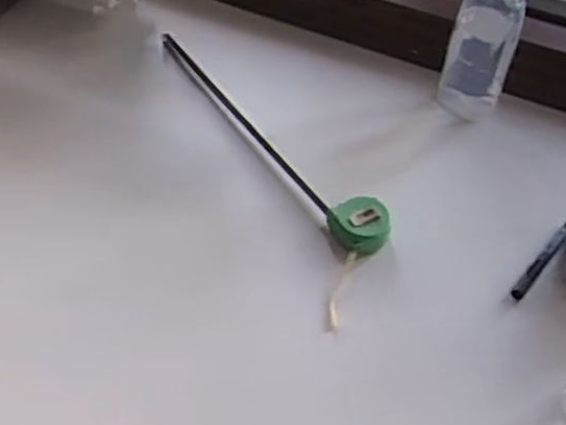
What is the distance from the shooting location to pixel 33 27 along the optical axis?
1119 millimetres

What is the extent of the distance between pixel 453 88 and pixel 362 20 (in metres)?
0.18

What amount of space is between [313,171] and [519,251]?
0.29m

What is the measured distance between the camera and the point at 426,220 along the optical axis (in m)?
0.89

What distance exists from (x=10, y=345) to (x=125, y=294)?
5.44 inches

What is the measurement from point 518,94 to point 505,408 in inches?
24.25

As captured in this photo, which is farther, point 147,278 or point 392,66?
point 392,66

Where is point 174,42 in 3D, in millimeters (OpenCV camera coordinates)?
(-159, -250, 1100)

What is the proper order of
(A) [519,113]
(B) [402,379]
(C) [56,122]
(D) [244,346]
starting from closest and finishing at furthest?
(B) [402,379] → (D) [244,346] → (C) [56,122] → (A) [519,113]

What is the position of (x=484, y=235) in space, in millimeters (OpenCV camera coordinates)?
(233, 27, 853)

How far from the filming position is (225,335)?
83.0cm

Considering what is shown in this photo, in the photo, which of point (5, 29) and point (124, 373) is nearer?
point (124, 373)

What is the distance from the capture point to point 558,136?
1.09 m

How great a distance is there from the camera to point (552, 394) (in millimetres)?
743

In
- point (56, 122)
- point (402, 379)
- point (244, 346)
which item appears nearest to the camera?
point (402, 379)

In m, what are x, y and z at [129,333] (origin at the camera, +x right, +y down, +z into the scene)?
(-0.174, 0.138, 0.856)

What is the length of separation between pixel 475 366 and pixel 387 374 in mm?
88

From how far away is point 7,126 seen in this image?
1021 millimetres

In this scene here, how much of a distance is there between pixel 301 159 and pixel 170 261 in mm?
237

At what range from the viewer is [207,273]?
870 mm

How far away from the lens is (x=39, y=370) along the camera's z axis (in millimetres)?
856

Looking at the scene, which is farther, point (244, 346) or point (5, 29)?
point (5, 29)

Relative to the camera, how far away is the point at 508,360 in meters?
0.75
